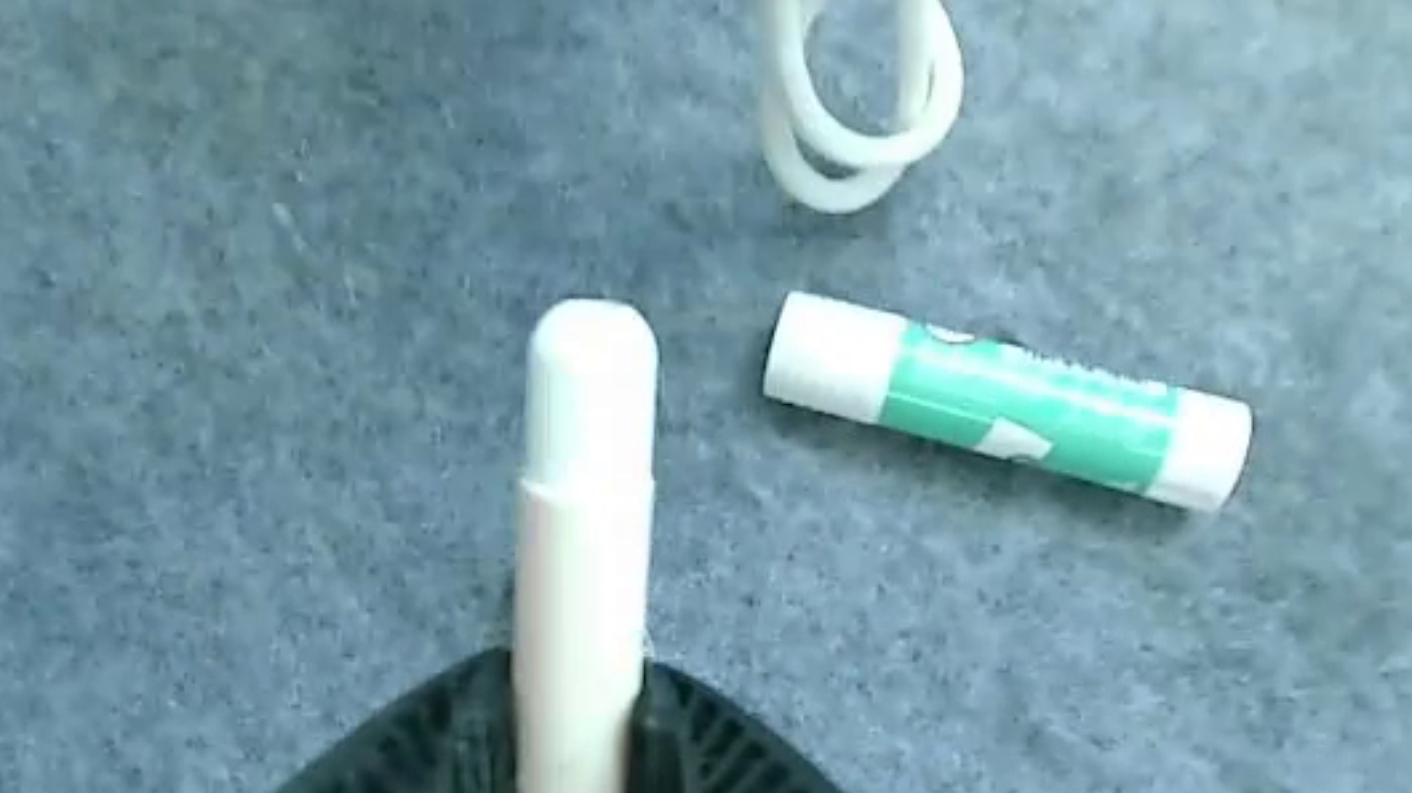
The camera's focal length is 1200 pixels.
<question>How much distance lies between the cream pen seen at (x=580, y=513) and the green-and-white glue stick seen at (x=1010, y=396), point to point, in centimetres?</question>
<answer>~12.5 centimetres</answer>
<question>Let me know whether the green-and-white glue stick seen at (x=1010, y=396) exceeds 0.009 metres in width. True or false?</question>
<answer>true</answer>
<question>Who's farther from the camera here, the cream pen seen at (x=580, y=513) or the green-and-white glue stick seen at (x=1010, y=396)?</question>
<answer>the green-and-white glue stick</answer>
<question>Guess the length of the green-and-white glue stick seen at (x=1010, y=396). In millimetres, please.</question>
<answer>~83 millimetres</answer>
